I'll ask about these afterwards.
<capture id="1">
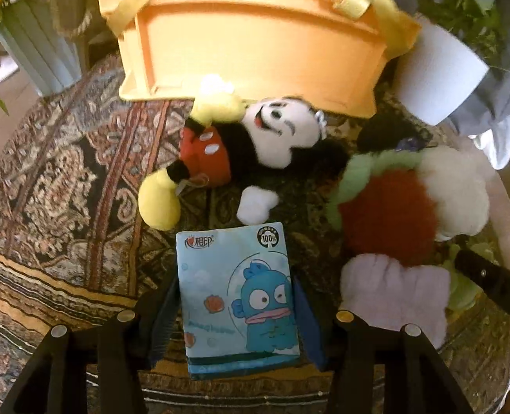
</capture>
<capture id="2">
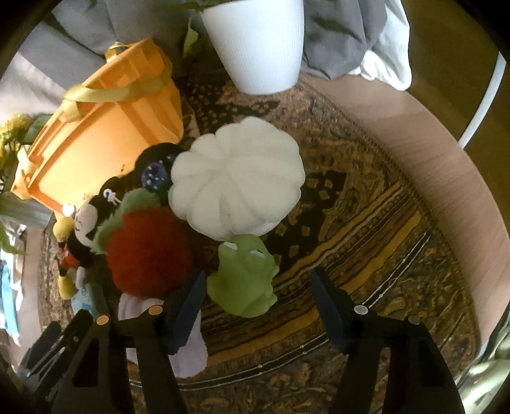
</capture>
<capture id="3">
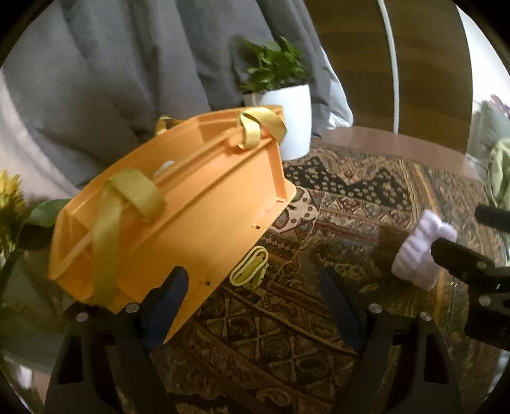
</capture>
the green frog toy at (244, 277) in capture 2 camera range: 0.120 m
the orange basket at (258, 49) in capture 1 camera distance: 0.186 m
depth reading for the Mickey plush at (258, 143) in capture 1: 0.159 m
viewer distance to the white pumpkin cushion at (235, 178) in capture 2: 0.124 m
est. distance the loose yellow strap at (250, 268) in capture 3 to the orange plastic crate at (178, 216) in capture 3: 0.095 m
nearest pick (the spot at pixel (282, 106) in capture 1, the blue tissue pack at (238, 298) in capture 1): The blue tissue pack at (238, 298) in capture 1
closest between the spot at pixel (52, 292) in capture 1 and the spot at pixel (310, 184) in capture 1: The spot at pixel (52, 292) in capture 1
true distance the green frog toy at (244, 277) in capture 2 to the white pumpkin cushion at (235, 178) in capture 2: 0.063 m
